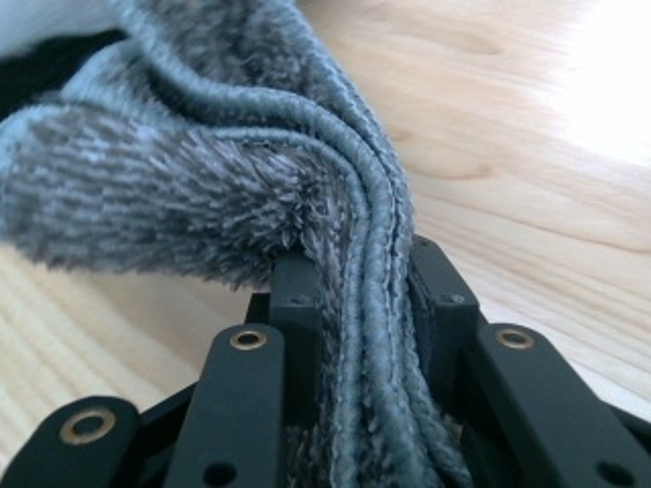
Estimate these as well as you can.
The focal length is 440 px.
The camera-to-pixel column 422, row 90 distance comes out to 182 mm.
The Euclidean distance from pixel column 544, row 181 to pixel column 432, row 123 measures 47 mm.
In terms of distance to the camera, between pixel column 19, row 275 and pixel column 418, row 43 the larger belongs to pixel column 418, row 43.
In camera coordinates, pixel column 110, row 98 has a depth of 87 mm.
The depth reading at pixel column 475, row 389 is 71 mm.
